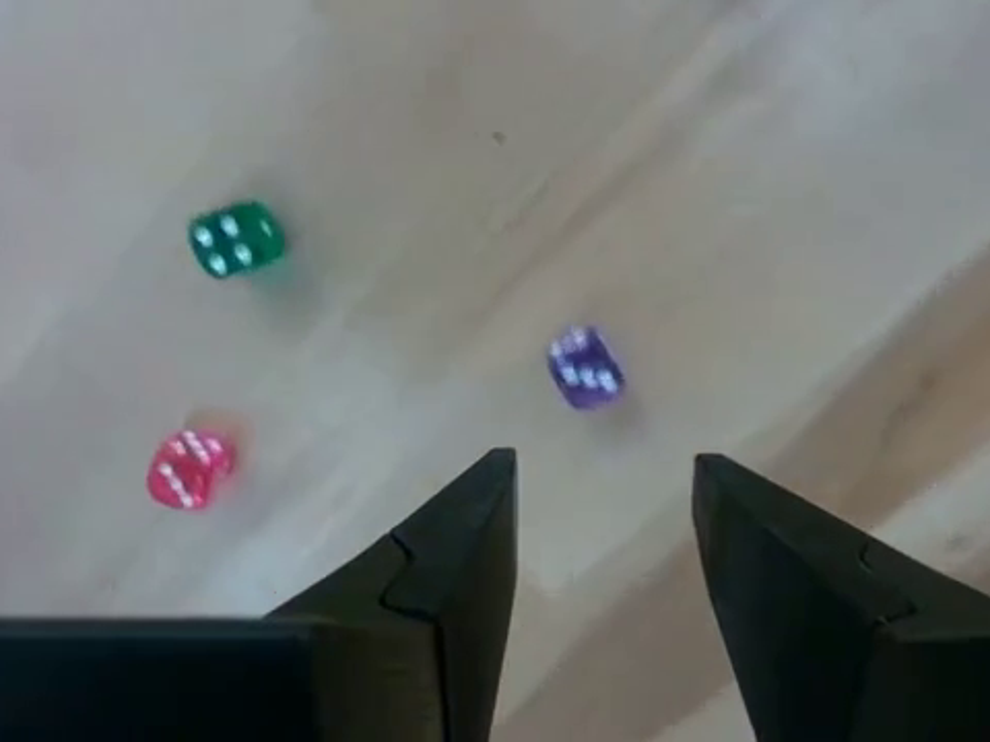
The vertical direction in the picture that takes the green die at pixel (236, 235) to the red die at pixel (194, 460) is down.
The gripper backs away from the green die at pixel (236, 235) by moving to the right.
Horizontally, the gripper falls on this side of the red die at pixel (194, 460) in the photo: right
